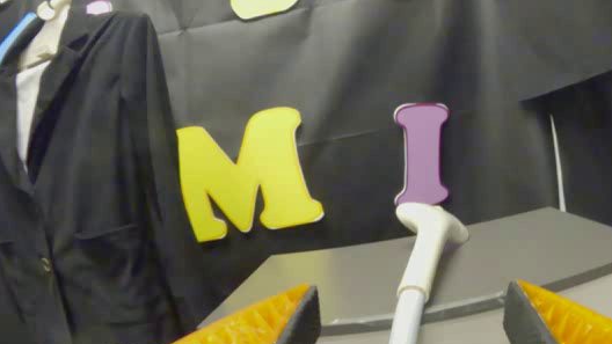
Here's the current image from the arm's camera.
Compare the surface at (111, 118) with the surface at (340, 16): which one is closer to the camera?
the surface at (111, 118)
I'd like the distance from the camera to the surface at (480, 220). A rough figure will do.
88 centimetres
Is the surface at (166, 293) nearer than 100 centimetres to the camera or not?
yep
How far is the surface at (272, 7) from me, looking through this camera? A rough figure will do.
90 centimetres
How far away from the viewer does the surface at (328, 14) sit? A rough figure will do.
90 centimetres
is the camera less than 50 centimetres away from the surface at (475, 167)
nope
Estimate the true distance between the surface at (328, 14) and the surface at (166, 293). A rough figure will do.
82 centimetres
